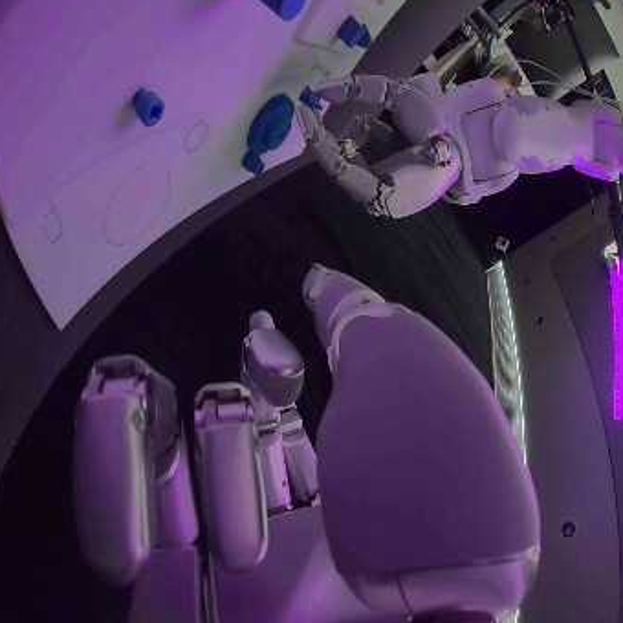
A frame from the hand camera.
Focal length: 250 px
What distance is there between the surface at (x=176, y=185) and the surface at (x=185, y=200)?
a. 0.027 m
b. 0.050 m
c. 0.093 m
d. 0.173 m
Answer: a
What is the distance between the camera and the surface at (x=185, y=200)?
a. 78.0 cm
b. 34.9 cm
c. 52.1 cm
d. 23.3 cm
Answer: d
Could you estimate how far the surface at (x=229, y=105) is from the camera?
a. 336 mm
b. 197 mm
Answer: b
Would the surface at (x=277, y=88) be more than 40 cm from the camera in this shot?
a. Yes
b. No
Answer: b
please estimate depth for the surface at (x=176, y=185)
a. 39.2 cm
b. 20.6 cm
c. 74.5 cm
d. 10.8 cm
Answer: b
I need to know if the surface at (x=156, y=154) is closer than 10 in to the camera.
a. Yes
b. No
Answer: a
